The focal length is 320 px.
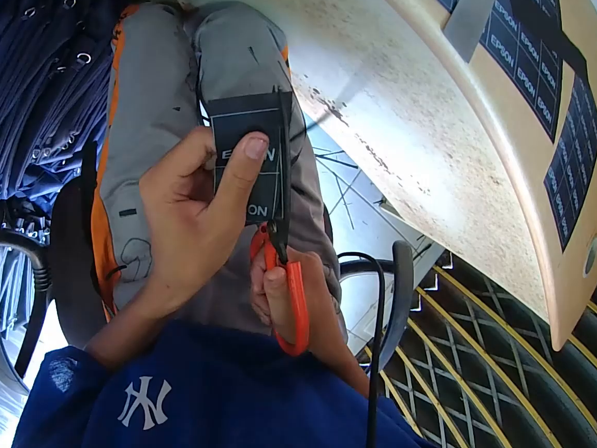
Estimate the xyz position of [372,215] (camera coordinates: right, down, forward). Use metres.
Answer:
(0.255, -0.031, 1.065)

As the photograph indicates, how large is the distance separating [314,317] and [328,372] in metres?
0.092

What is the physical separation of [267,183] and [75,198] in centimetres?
37.0

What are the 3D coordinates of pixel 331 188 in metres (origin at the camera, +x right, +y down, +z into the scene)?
(0.106, -0.110, 0.996)

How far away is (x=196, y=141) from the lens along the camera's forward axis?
0.545 feet

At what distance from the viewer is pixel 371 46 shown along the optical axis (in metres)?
0.279

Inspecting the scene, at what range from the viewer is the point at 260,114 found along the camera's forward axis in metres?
0.172

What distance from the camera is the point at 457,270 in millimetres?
1195

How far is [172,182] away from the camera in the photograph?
167 mm

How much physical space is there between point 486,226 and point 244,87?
40.6 cm

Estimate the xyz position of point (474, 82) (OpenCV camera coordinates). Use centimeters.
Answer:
(13.5, -9.9, 18.7)

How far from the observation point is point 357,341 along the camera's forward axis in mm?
1215

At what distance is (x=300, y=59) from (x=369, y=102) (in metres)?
0.131

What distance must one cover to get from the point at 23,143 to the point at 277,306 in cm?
51.6

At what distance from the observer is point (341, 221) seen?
103.2 centimetres

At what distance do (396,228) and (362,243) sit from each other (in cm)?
14.3

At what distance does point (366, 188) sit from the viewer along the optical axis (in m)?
1.029

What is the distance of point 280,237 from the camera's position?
0.223 meters
